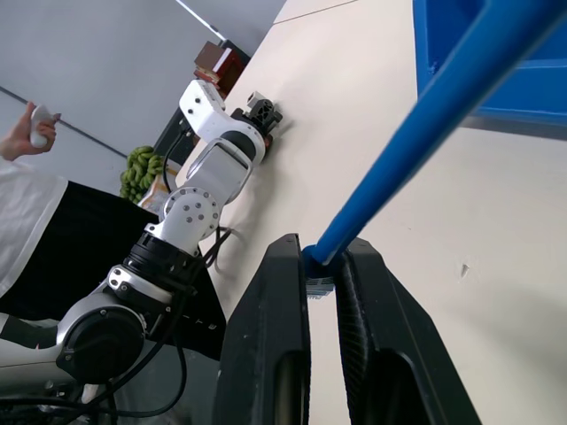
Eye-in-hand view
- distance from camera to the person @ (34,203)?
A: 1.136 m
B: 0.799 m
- B
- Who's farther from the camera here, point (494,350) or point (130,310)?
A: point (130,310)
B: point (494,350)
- A
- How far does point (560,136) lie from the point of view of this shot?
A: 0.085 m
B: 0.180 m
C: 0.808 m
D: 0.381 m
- B
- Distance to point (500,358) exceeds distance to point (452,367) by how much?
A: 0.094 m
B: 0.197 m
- A
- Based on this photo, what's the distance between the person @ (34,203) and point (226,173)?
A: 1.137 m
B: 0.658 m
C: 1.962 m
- B
